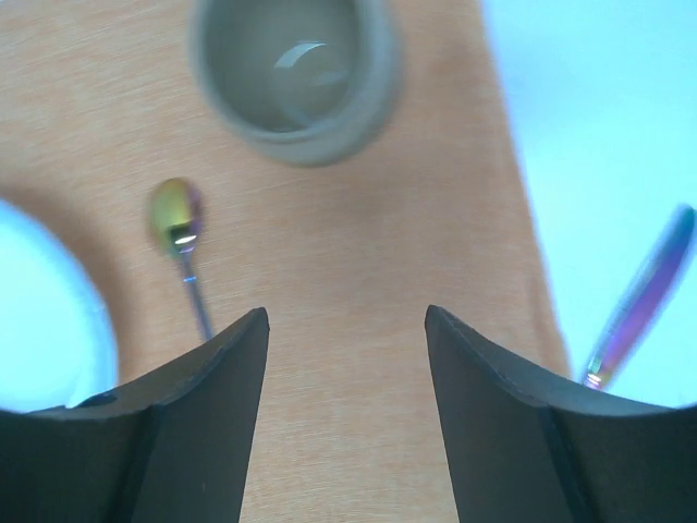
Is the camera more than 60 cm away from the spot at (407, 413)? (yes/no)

no

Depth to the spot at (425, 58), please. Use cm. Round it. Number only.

25

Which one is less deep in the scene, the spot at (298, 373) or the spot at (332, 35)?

spot at (332, 35)

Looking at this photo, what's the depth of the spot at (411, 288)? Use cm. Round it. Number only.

28

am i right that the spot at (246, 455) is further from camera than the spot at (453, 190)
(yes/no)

no

